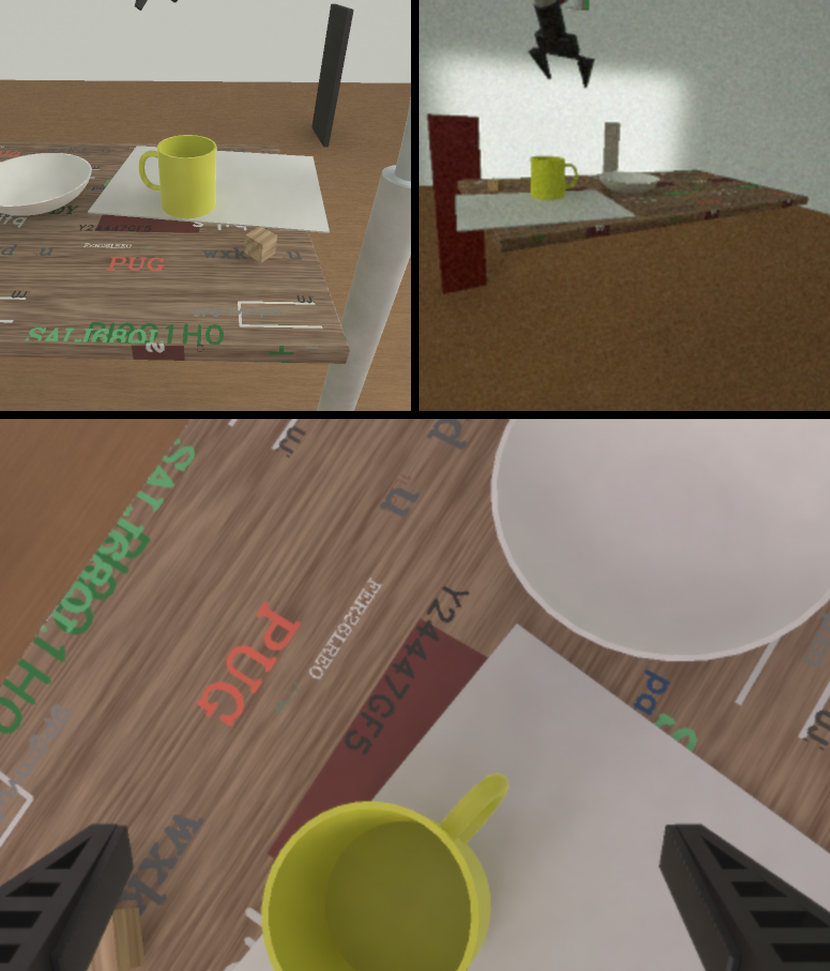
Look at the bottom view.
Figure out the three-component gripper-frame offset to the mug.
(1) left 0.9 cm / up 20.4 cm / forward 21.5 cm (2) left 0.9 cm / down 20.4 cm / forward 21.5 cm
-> (2) left 0.9 cm / down 20.4 cm / forward 21.5 cm
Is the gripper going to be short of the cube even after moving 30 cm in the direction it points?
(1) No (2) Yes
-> (1) No
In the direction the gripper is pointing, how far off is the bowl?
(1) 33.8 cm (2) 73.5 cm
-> (1) 33.8 cm
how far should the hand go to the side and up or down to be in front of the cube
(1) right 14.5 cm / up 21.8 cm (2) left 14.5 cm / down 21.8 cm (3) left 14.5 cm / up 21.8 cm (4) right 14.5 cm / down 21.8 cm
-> (2) left 14.5 cm / down 21.8 cm
